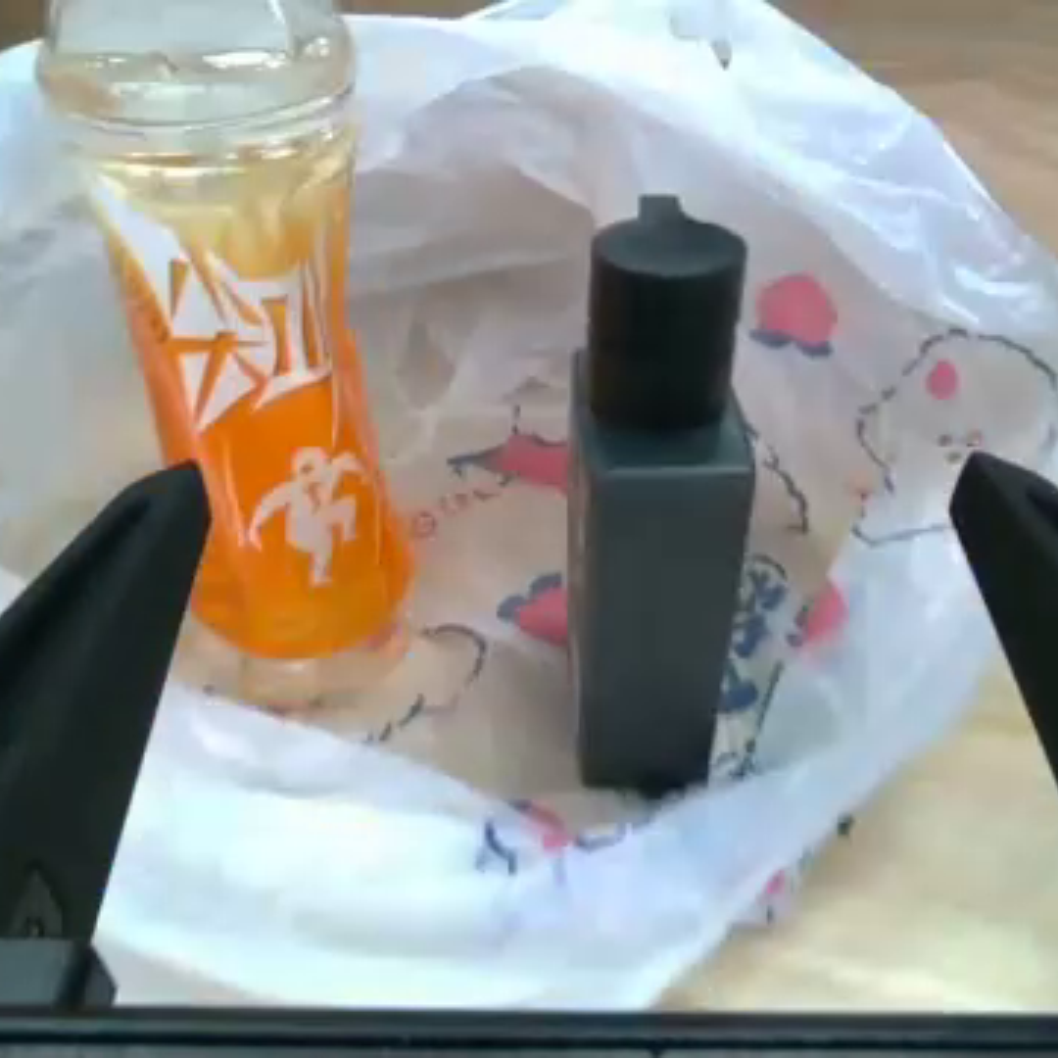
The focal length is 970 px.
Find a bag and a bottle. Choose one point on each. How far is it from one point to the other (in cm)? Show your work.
Bag: pixel (374, 856), depth: about 22.4 cm
Bottle: pixel (659, 498), depth: about 20.8 cm
Gap in the image plane: about 10.3 cm
Depth gap = 22.4 - 20.8 = 1.6 cm
Straight-line distance = sqrt(gap in the image plane^2 + depth gap^2) = sqrt(10.3^2 + 1.6^2) = 10.4 cm
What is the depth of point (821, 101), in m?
0.272
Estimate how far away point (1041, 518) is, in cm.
11.1
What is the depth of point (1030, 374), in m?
0.255
